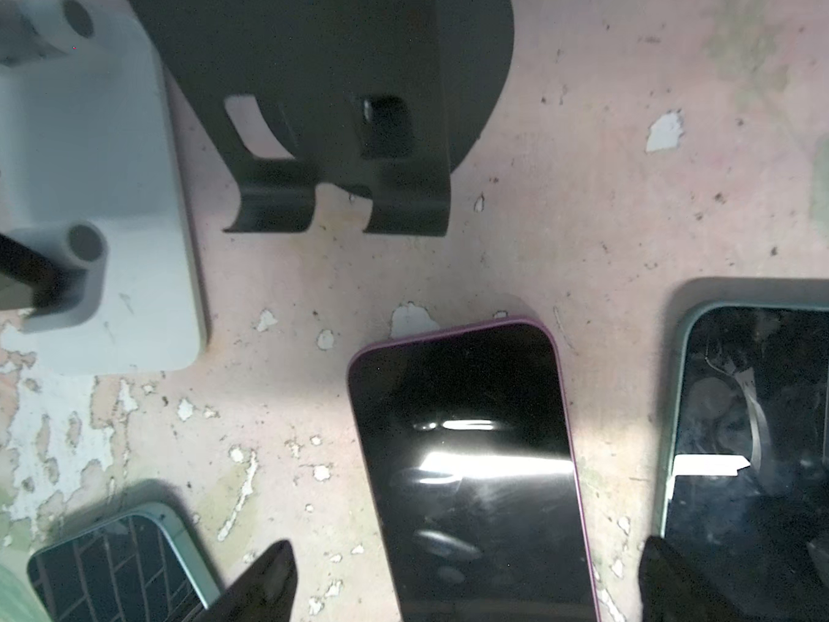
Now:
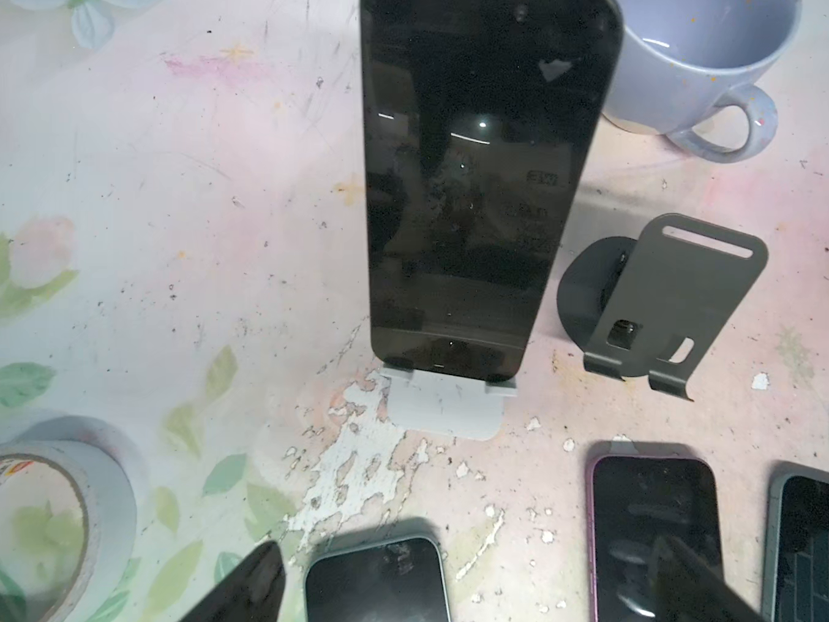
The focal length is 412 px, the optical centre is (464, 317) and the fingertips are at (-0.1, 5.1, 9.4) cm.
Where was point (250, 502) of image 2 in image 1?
out of view
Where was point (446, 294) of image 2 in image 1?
out of view
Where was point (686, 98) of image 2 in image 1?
out of view
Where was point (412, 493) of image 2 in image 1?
[132, 452]
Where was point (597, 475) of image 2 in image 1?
[353, 384]
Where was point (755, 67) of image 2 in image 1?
out of view
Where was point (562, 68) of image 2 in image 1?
out of view
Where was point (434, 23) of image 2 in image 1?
out of view
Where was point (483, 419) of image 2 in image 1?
[169, 338]
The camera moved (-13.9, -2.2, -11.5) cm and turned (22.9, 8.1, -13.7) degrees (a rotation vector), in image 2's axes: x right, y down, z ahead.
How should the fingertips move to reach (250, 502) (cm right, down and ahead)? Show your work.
Same point in image 1: out of view, so can't triangulate
Depth by eye ~ 22.9 cm
Right of the camera ~ -11.8 cm
Down from the camera ~ 9.5 cm
From the fingertips = (right, down, depth) - fingertips = (-11.8, 9.5, 22.9) - (-0.1, 5.1, 9.4) = (-11.7, 4.4, 13.5) cm
Is that point where the fingertips would close? no
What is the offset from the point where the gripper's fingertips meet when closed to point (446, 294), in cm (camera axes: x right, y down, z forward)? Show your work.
Same point in image 1: out of view, so can't triangulate
Depth by eye ~ 16.8 cm
Right of the camera = (x - centre x) * depth / focal length = (446 - 464) * 16.8 / 412 = -0.7 cm
Down from the camera = (y - centre y) * depth / focal length = (294 - 317) * 16.8 / 412 = -0.9 cm
From the fingertips = (right, down, depth) - fingertips = (-0.7, -0.9, 16.8) - (-0.1, 5.1, 9.4) = (-0.6, -6.0, 7.4) cm
Is that point where the fingertips would close? no
